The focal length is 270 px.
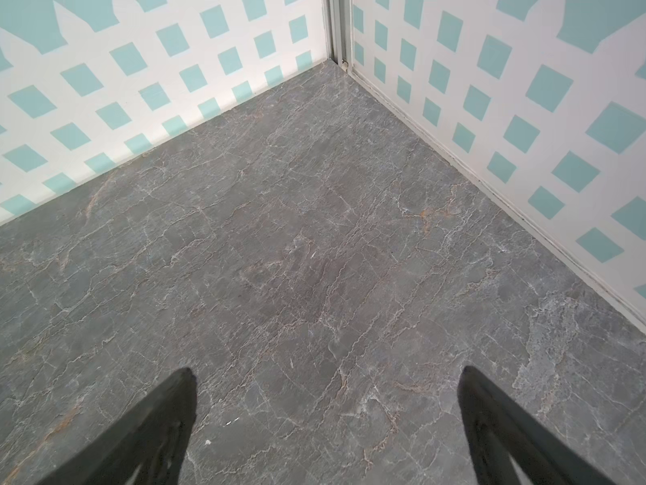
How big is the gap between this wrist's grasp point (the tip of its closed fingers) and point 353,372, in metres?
0.157

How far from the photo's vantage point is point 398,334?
24.8cm

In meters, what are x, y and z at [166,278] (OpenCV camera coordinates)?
(-0.171, 0.036, 0.302)

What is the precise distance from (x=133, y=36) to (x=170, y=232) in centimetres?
23.5

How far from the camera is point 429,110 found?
1.247 ft

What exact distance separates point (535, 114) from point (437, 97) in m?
0.129

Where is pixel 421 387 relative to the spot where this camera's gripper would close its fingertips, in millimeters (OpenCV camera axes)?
(81, 65, 132)

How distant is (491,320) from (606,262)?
0.483ft

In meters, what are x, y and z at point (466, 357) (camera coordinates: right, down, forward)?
(0.122, 0.091, 0.233)

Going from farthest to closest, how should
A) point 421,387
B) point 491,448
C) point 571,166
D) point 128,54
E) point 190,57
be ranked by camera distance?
point 190,57, point 128,54, point 571,166, point 421,387, point 491,448

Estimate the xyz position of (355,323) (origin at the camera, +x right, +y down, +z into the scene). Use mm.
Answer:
(31, 71, 256)

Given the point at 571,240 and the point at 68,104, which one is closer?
the point at 571,240

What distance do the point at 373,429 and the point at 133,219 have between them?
34.6 centimetres

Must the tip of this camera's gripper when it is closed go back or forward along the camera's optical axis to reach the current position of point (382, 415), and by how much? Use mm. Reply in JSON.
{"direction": "forward", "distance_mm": 127}

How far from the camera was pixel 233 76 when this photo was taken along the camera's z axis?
42.6 centimetres

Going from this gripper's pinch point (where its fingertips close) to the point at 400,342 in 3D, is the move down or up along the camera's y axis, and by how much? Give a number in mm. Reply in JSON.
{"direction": "down", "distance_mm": 36}

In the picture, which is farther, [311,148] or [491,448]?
[311,148]

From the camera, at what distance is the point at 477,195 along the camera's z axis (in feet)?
0.980

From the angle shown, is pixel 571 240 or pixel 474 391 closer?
pixel 474 391

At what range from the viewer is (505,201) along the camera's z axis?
1.120 ft

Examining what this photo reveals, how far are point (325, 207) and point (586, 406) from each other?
0.274 m

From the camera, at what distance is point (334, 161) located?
1.130 feet

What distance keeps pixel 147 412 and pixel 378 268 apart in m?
0.228

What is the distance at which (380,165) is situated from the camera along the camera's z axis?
0.333 m

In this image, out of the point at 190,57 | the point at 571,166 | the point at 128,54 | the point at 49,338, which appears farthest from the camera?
the point at 190,57

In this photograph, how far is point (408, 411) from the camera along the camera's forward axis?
0.222 meters

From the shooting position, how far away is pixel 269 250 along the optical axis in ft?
0.988
